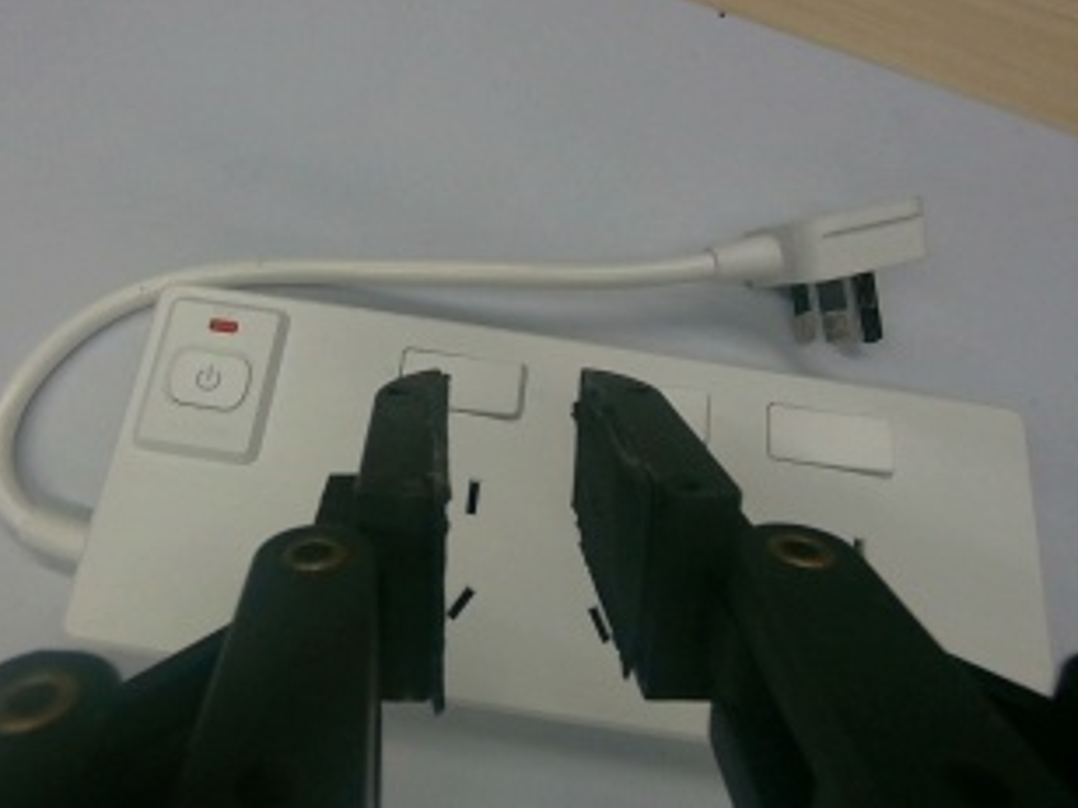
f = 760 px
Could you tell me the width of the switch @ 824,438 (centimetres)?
1.4 cm.
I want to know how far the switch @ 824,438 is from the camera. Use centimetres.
17.8 cm.
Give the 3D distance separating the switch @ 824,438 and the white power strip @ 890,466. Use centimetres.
1.6 cm.
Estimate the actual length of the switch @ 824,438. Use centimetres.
2.9 cm.
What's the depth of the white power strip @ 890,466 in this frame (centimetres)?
17.5 cm.
